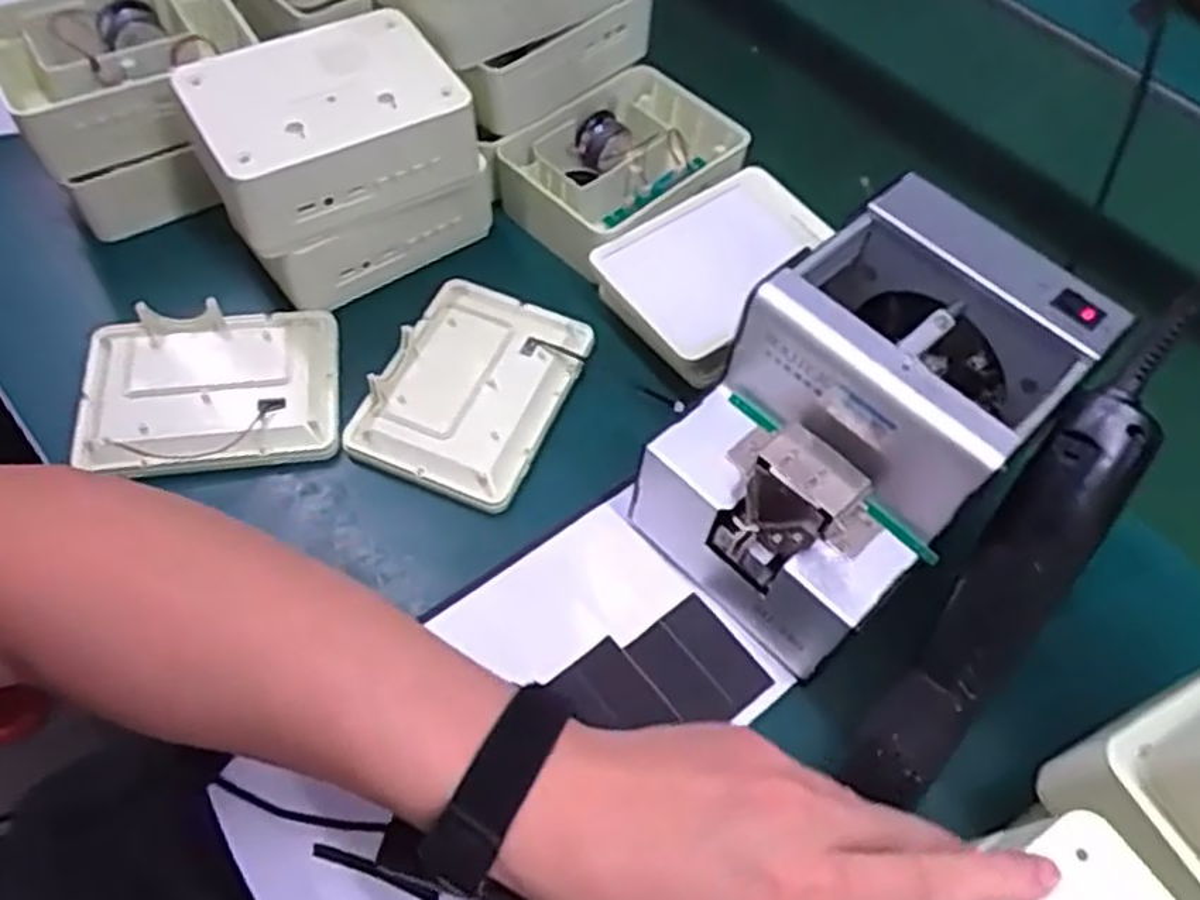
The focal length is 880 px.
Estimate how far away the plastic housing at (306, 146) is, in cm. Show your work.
Edge pixels: (205, 170), (455, 75)
True size ~ 15.3 cm
Size in the image = sqrt((455 - 205)**2 + (170 - 75)**2) = 267 px
Distance from the camera = focal length * true size / size in the image = 880 * 15.3 / 267 = 50.4 cm
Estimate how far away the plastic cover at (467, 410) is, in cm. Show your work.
Edge pixels: (508, 295), (423, 487)
True size ~ 12.1 cm
Size in the image = sqrt((508 - 423)**2 + (487 - 295)**2) = 210 px
Distance from the camera = focal length * true size / size in the image = 880 * 12.1 / 210 = 50.7 cm
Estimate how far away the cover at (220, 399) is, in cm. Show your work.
Edge pixels: (81, 387), (339, 387)
True size ~ 14.5 cm
Size in the image = 339 - 81 = 258 px
Distance from the camera = focal length * true size / size in the image = 880 * 14.5 / 258 = 49.5 cm
